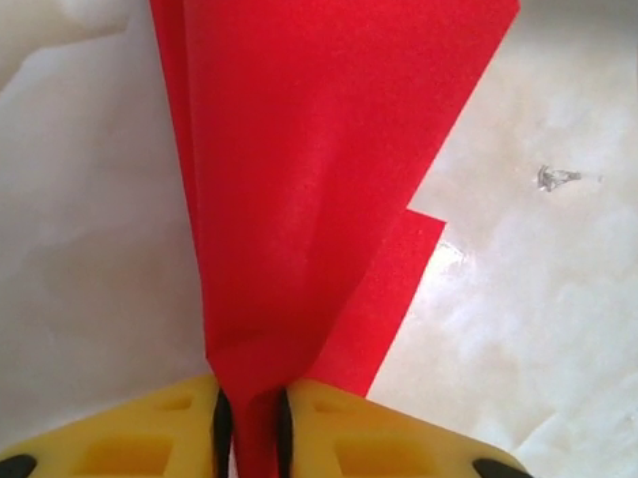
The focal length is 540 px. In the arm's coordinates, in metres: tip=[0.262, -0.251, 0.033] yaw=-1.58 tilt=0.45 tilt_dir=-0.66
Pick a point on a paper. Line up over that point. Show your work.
Paper: pixel (328, 81)
Going straight down, the gripper lands at: (255, 403)
Gap right in the image ≈ 0.013 m
Gap up in the image ≈ 0.056 m
Image right, in the arm's axes = (cos(yaw), sin(yaw)) = (cos(-1.58), sin(-1.58)) = (-0.009, -1.000)
Image up, in the arm's axes = (-sin(yaw), cos(yaw)) = (1.000, -0.009)
Move = gap right × image right + gap up × image up = 0.013 × (-0.009, -1.000) + 0.056 × (1.000, -0.009) = (0.056, -0.014) m
New position = tip + move = (0.262, -0.251) + (0.056, -0.014) = (0.318, -0.265) m
Distance to move = √(0.056² + (-0.014)²) = 0.058 m
Lined up to begin with (within 0.02 m)? 0.058 ≥ 0.02, so no
